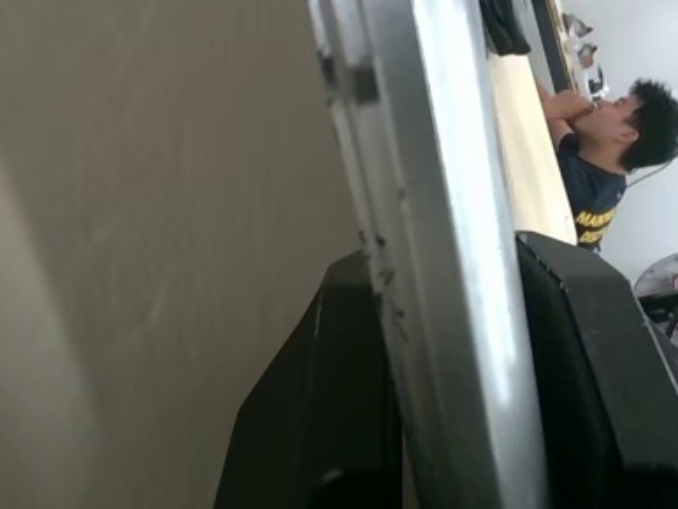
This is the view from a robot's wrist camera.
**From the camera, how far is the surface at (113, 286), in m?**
0.098

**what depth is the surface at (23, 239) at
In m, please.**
0.098

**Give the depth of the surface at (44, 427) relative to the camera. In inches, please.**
3.7

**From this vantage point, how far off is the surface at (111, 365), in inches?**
3.8

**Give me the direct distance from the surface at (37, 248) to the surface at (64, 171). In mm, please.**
11

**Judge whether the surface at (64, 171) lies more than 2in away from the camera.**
Yes.

